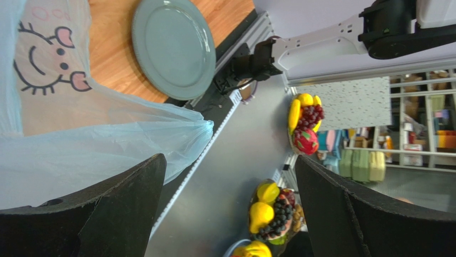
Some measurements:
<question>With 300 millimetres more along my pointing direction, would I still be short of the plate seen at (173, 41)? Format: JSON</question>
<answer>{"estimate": true}</answer>
